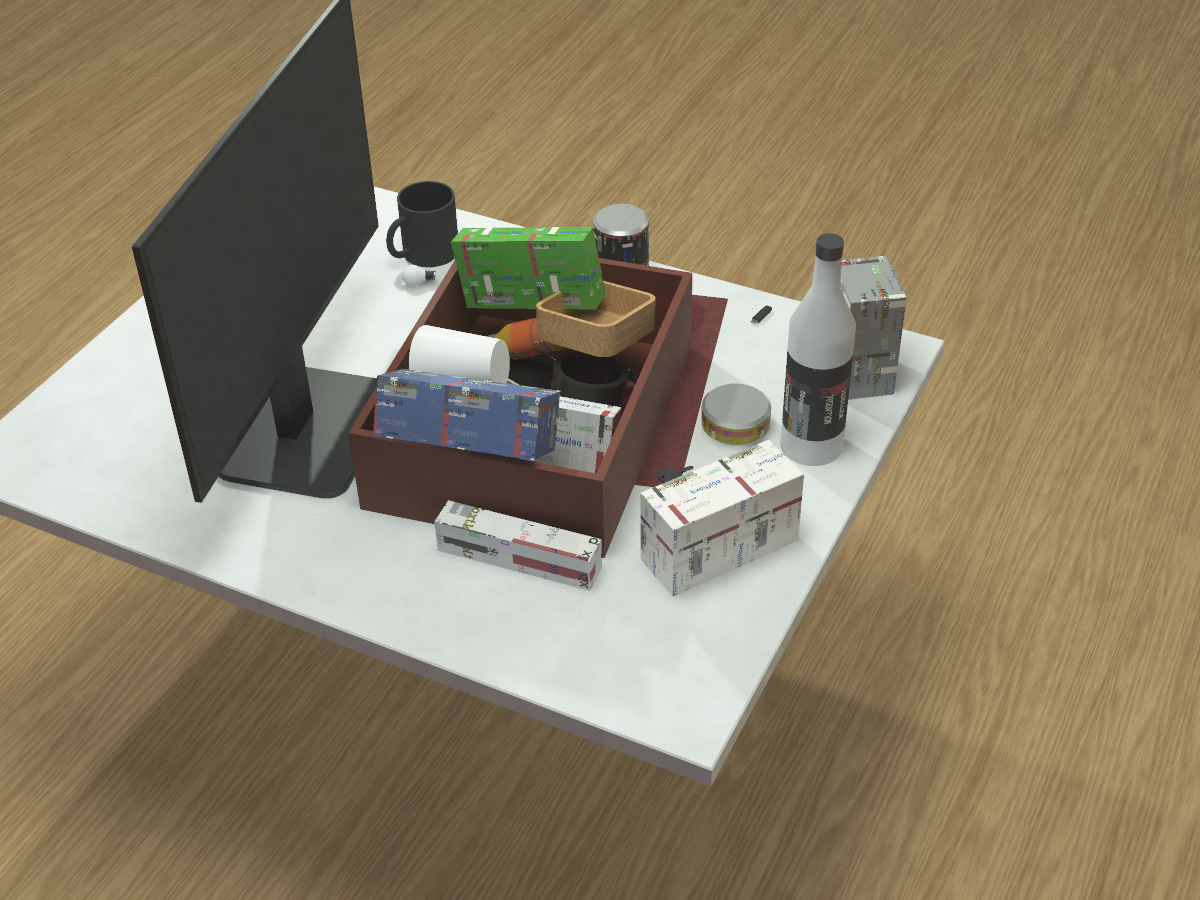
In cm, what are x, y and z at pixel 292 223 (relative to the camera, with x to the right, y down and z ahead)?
(-35.1, -25.9, 189.8)

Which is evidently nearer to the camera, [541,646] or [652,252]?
[541,646]

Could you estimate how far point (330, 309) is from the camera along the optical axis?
7.390 feet

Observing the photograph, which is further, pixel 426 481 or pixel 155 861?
pixel 155 861

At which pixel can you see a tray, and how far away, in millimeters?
(598, 324), 1973 millimeters

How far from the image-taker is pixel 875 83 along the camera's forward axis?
3924 millimetres

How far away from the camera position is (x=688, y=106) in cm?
386.0

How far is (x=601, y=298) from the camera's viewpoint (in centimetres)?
206.9

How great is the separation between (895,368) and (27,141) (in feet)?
8.13

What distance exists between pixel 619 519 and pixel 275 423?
444 mm

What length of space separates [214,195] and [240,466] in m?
0.42

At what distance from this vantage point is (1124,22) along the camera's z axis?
4126 millimetres

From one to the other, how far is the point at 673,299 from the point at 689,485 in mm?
321

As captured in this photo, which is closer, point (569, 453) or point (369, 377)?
point (569, 453)

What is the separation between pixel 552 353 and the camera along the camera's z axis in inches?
85.35

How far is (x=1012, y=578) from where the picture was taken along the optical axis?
2.72 meters

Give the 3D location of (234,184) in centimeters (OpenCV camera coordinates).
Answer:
(-38.2, -27.7, 173.7)

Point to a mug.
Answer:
(425, 224)

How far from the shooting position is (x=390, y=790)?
2.43 metres
